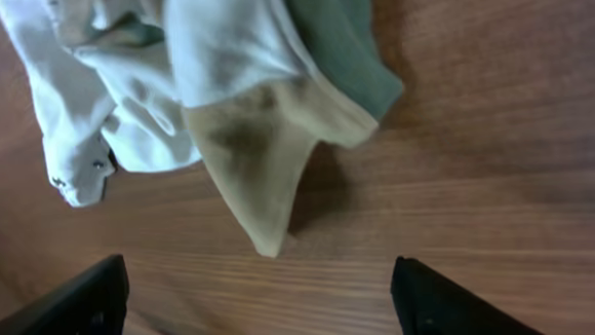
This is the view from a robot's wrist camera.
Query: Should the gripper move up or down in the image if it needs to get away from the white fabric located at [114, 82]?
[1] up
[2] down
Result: [2]
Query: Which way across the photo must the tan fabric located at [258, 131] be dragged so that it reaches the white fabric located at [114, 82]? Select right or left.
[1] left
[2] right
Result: [1]
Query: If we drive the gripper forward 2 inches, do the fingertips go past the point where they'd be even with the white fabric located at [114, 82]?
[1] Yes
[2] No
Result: [2]
